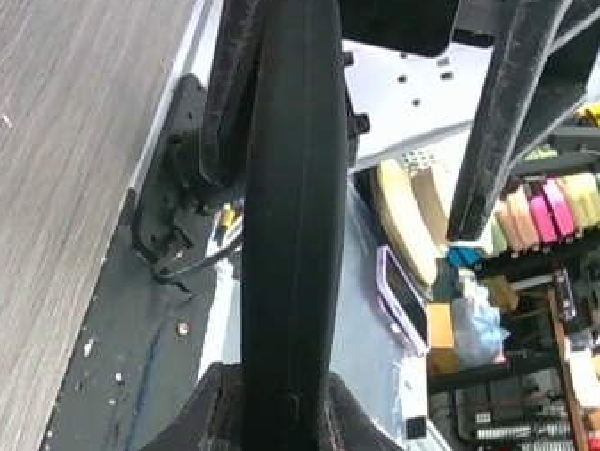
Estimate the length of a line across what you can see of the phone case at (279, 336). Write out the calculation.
True span ≈ 1.1 cm
Endpoints: (241, 334), (331, 339)
Span in the image = √((331 − 241)² + (339 − 334)²) = 90 px
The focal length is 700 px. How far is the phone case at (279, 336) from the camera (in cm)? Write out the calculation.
Distance = focal length × true span ÷ span in the image = 700 × 1.1 ÷ 90 = 8.6 cm
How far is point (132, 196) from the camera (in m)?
0.489
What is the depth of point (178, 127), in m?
0.553
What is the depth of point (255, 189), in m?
0.082
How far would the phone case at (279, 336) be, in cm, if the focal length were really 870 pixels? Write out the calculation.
Distance = focal length × true span ÷ span in the image = 870 × 1.1 ÷ 90 = 10.6 cm
